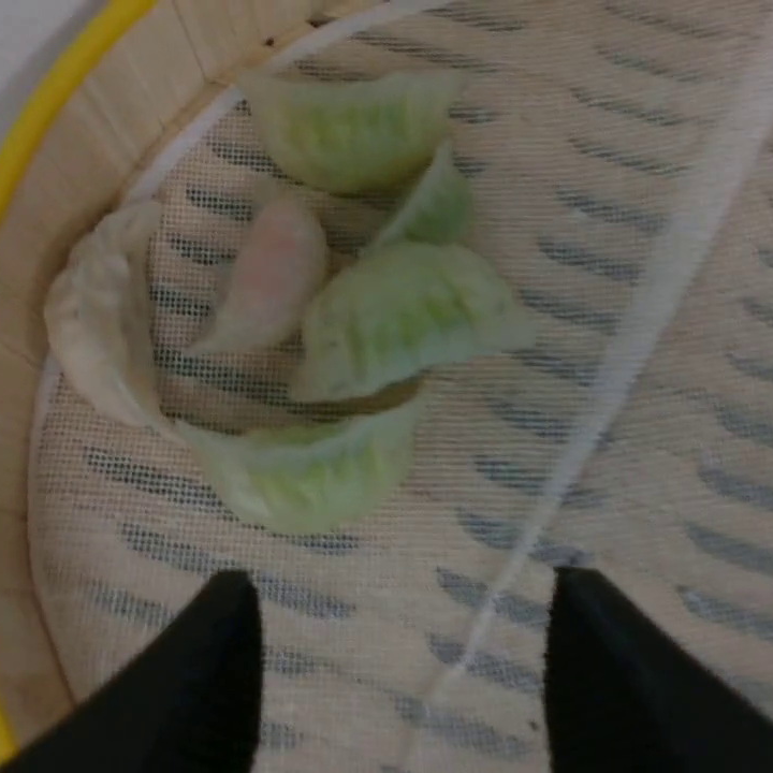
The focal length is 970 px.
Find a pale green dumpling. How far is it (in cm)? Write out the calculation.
Pixel: (350, 135)
Endpoints: (257, 133), (447, 130)
Apparent size = sqrt((447 - 257)^2 + (133 - 130)^2) = 190 px
Actual size: about 4.8 cm
Depth = focal length * actual size / apparent size = 970 * 4.8 / 190 = 24.5 cm
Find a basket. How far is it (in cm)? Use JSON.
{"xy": [145, 71], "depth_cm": 22.4}
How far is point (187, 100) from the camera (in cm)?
23.5
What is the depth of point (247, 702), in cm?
10.6
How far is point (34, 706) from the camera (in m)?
0.187
